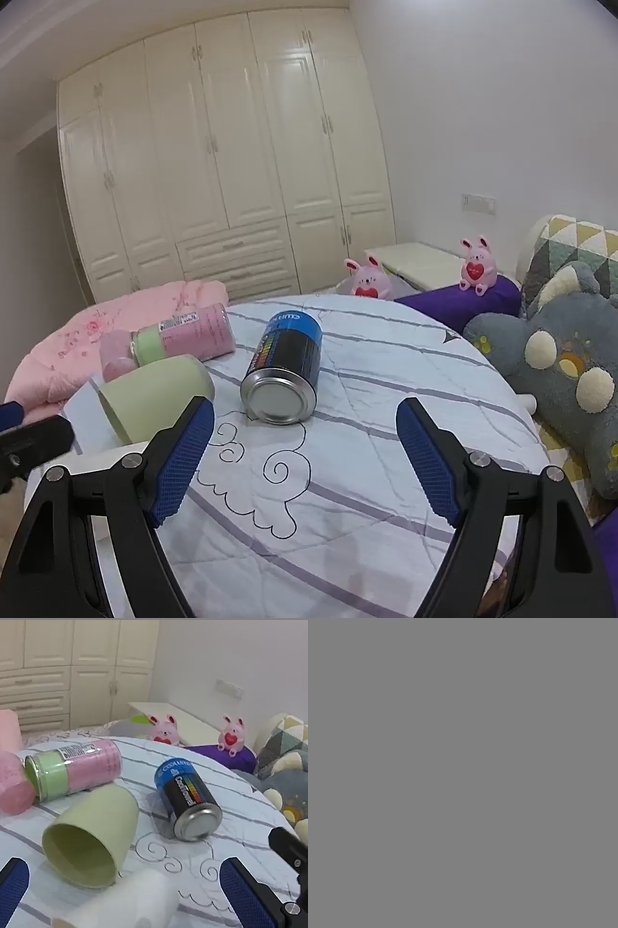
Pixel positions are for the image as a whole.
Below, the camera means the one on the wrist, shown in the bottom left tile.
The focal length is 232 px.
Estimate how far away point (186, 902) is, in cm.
21.1
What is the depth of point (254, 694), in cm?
109.6
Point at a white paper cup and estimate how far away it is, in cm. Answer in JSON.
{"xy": [118, 925], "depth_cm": 12.9}
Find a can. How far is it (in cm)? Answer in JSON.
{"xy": [188, 801], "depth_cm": 26.3}
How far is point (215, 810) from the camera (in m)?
0.258
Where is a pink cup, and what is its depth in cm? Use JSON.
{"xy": [8, 782], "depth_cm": 26.4}
